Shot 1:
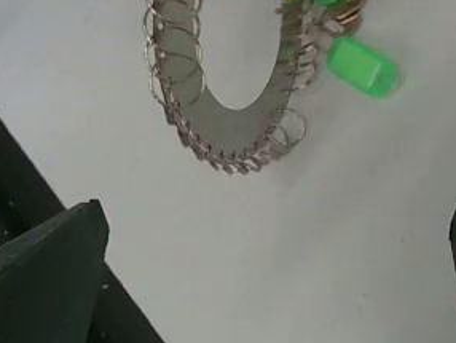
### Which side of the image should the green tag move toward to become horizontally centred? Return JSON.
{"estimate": "left"}

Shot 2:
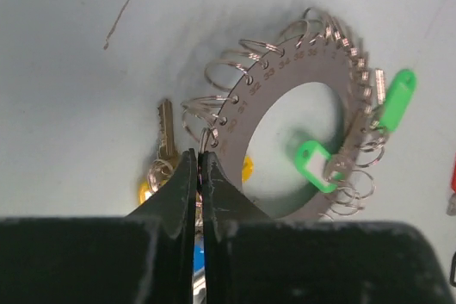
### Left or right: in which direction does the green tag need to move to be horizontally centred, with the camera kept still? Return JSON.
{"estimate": "left"}

